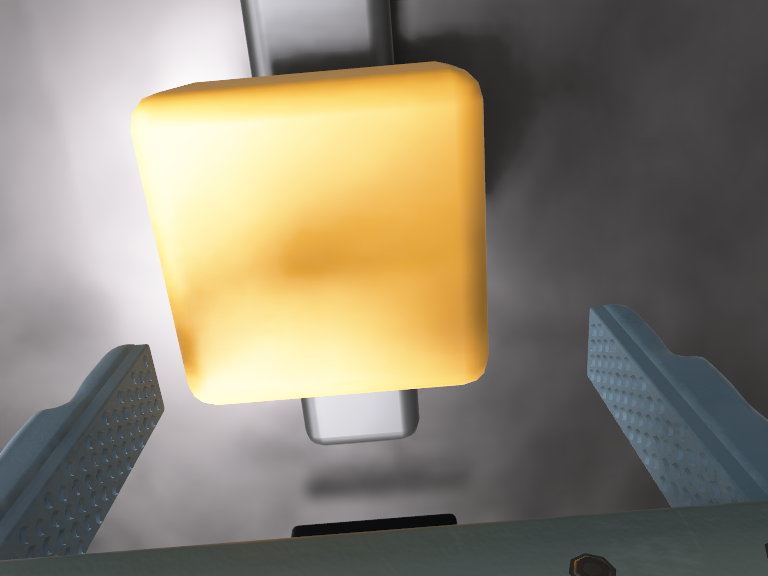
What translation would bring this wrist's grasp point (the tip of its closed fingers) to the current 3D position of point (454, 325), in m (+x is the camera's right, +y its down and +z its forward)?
(0.022, -0.009, 0.002)

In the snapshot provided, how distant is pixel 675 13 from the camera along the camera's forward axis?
9.08 inches

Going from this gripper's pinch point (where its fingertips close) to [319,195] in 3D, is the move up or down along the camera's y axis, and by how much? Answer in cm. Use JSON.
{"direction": "up", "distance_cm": 4.0}

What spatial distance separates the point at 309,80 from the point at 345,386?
7.9 cm

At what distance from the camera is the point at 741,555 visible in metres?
0.066

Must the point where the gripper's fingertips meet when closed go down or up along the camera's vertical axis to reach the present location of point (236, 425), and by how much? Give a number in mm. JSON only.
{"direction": "down", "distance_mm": 45}

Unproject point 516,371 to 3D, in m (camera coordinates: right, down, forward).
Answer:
(0.060, 0.038, 0.285)

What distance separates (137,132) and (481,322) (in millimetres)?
97

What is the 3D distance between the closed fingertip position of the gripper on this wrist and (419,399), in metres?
0.132

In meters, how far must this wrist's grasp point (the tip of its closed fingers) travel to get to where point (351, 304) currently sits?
0.015

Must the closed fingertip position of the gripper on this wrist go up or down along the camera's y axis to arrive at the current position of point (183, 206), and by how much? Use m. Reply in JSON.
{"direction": "up", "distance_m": 0.038}

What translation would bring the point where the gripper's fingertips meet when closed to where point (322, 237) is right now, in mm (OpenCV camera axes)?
(-12, -31, -8)

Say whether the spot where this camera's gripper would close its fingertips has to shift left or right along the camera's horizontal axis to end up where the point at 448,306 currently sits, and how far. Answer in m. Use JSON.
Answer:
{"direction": "right", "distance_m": 0.020}

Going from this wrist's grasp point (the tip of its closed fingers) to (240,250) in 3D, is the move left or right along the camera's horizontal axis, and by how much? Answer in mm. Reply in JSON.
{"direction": "left", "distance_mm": 32}

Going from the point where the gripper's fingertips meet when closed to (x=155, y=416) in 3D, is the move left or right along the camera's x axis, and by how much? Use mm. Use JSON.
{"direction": "left", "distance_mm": 54}

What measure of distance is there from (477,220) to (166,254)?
0.255 ft

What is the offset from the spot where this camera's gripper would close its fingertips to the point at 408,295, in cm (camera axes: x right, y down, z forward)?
(0.9, -1.6, -0.1)

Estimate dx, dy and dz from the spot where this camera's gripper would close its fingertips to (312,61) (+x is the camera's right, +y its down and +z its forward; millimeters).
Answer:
(-20, -91, 40)

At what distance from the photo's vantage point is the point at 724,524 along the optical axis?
2.78 inches

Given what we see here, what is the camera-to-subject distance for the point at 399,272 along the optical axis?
0.522 feet
